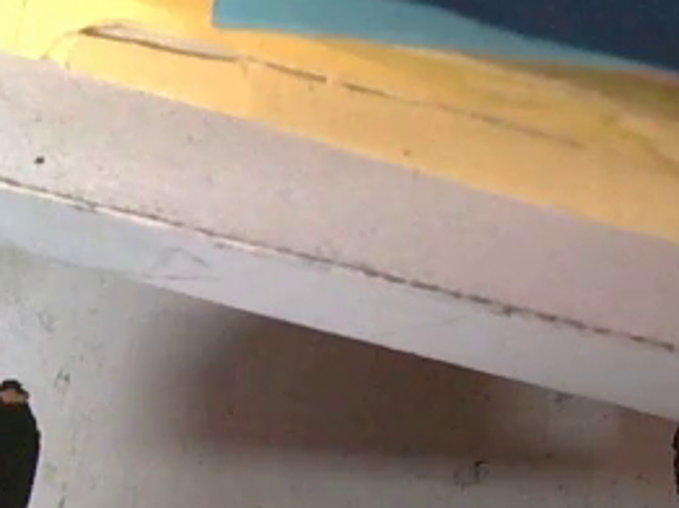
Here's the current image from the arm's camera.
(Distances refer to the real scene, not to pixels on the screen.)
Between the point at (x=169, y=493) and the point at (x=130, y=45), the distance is 13 centimeters.
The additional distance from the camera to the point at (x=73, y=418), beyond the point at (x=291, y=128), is 12 centimeters.
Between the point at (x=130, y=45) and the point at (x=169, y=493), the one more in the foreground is the point at (x=130, y=45).
